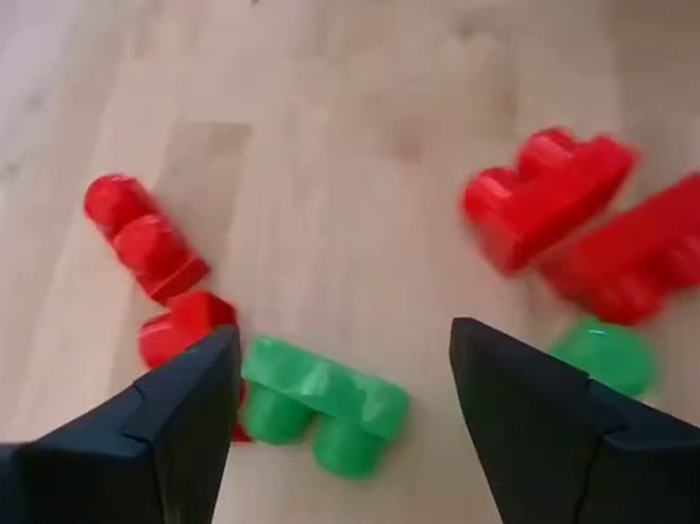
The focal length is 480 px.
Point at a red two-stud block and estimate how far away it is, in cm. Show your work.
Pixel: (159, 256)
Opposite edges: (118, 253), (165, 215)
Apparent size = sqrt((165 - 118)^2 + (253 - 215)^2) = 60 px
Actual size ≈ 2.7 cm
Depth = focal length * actual size / apparent size = 480 * 2.7 / 60 = 21.6 cm
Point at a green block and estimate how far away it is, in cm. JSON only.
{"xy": [602, 348], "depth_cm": 16.2}
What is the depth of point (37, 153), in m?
0.29
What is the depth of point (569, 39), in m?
0.25
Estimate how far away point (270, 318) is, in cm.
22.5
